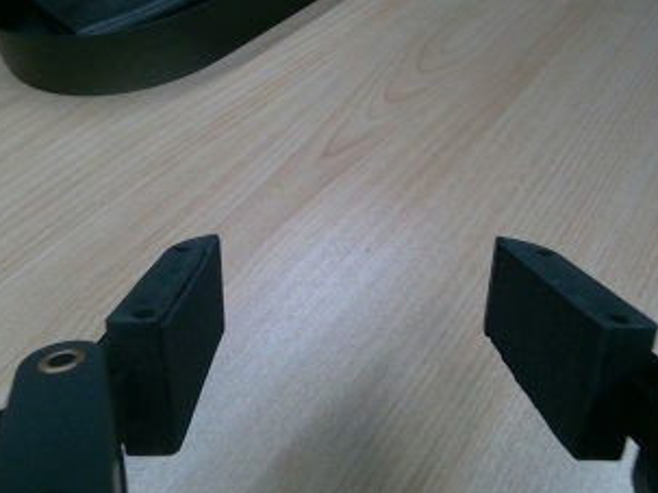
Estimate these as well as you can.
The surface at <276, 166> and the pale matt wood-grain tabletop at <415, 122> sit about 7 cm from each other.
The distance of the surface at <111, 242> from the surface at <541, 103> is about 19 cm.
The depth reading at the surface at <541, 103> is 21 cm.
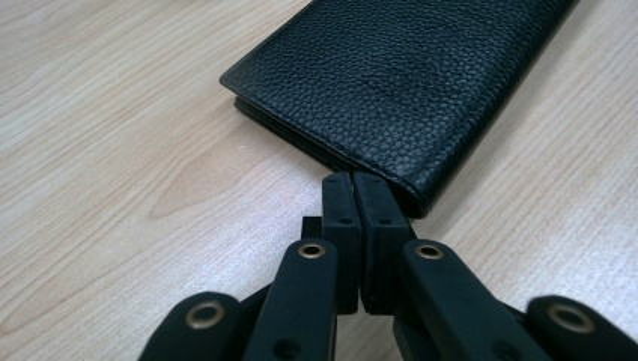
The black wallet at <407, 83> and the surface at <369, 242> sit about 6 cm from each other.
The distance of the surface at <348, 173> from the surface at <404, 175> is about 2 cm.
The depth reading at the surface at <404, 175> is 9 cm.
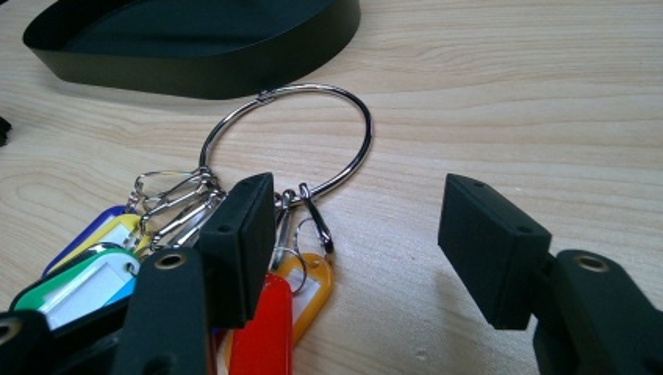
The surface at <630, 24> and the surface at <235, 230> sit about 23 cm from each other.
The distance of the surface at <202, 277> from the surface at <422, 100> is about 14 cm.
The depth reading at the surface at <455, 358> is 10 cm.
